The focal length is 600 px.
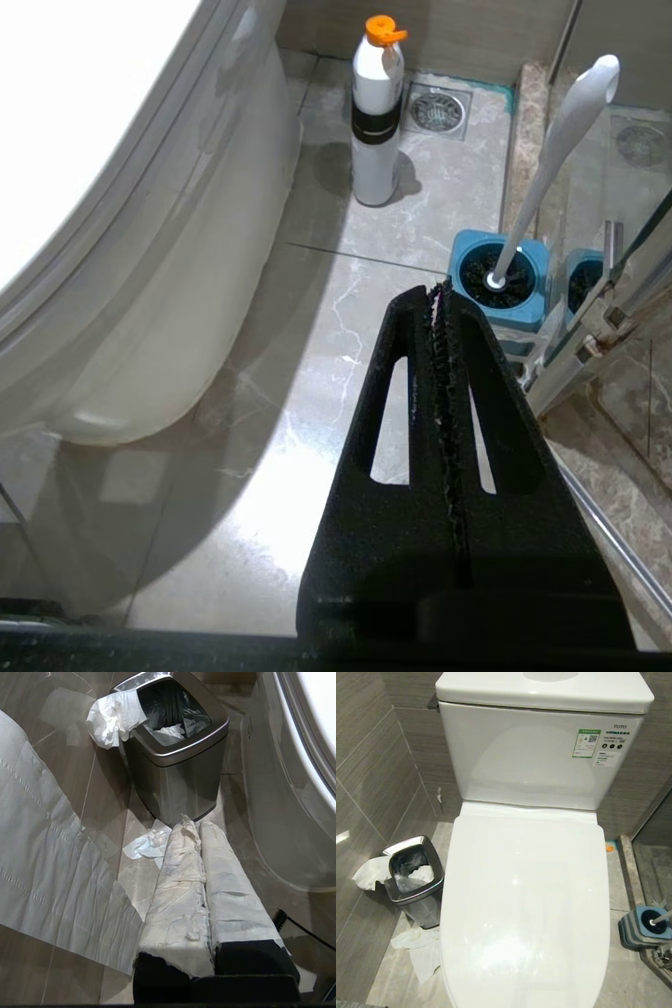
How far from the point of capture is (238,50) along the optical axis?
0.44m

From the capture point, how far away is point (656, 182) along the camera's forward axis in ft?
2.59

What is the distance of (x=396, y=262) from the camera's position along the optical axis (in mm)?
780

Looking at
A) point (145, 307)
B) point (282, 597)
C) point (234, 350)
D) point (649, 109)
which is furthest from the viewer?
point (649, 109)

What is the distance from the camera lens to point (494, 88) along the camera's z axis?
0.90 m

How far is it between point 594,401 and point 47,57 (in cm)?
58.7

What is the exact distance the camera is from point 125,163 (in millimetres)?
344

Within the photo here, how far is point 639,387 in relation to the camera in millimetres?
663

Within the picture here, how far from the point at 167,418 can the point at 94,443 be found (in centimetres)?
9.2

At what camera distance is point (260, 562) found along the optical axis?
632 millimetres

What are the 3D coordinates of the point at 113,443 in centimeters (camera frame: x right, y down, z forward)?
(-24.7, 12.0, 67.9)

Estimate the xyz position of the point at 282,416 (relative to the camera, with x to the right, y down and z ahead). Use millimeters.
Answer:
(-63, 93, 697)

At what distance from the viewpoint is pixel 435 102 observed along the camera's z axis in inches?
35.24

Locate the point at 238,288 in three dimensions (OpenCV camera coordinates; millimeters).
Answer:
(-118, -58, 735)

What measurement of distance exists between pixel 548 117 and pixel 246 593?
71.8 centimetres

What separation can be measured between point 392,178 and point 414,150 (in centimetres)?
10.7

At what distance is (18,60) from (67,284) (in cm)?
13.5

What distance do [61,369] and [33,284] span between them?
92 millimetres

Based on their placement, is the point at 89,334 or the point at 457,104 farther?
the point at 457,104

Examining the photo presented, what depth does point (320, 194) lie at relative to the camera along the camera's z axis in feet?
2.69

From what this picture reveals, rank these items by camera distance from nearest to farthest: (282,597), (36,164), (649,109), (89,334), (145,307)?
(36,164), (89,334), (145,307), (282,597), (649,109)

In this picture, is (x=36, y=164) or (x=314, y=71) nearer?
(x=36, y=164)

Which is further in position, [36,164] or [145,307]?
[145,307]
